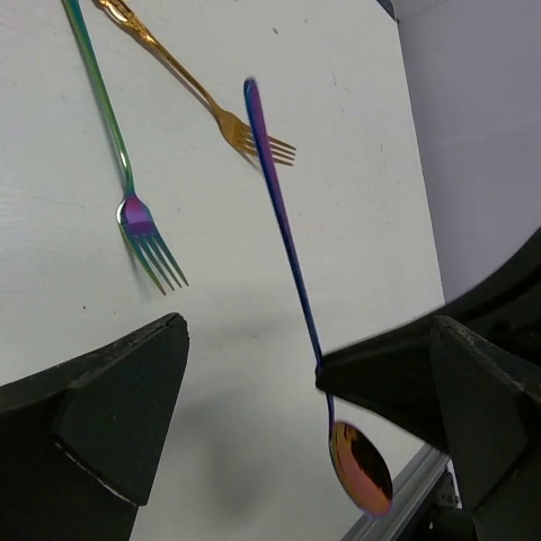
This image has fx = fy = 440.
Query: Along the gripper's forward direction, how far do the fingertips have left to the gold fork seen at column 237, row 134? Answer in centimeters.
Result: 22.8 cm
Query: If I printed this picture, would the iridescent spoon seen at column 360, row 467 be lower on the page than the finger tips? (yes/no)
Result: Yes
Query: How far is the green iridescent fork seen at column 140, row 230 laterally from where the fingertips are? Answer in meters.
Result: Left by 0.105 m
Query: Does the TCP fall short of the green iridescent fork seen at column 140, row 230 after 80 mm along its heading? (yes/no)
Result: Yes
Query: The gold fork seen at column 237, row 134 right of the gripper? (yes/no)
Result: No
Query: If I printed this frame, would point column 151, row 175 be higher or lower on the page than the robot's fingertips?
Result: Higher
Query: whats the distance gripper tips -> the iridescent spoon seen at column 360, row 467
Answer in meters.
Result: 0.100 m
